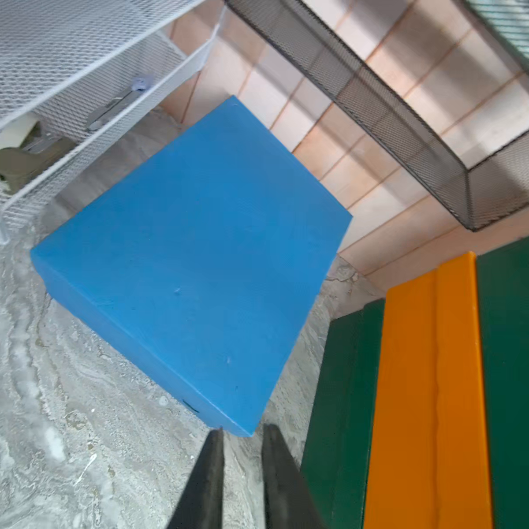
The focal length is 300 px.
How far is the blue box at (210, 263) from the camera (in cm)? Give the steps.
Real size ≈ 24.5 cm
Opposite edges: (125, 178), (293, 346)
Size in the image = √((293 − 125)² + (346 − 178)²) = 238 px
Depth = focal length × real size / size in the image = 300 × 24.5 / 238 = 30.9 cm
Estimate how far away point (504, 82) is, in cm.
33.9
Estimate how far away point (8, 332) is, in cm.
31.7
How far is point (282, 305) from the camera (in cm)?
34.1
